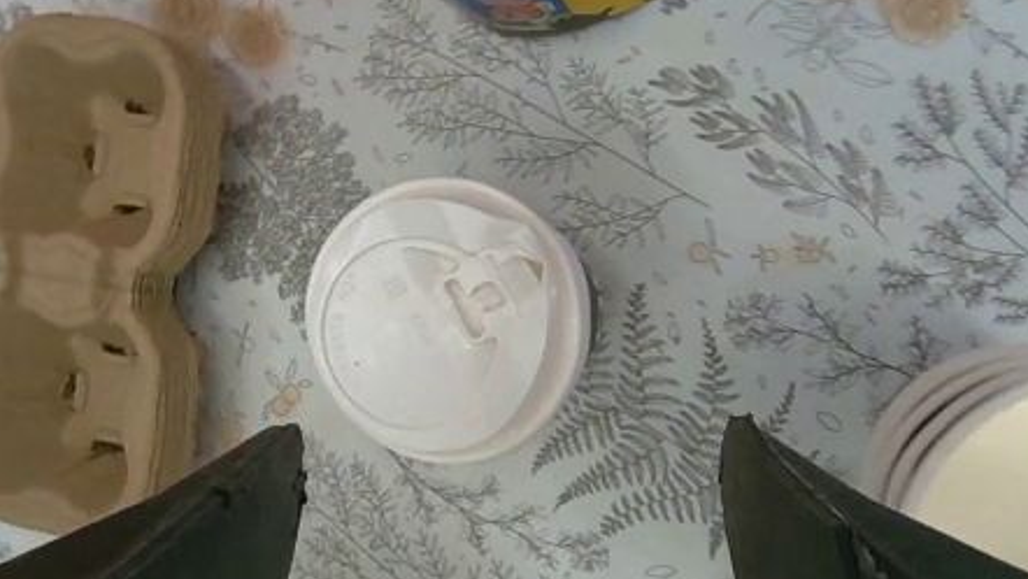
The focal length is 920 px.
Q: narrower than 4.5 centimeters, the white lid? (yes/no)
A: no
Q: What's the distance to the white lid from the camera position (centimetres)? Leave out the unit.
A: 27.7
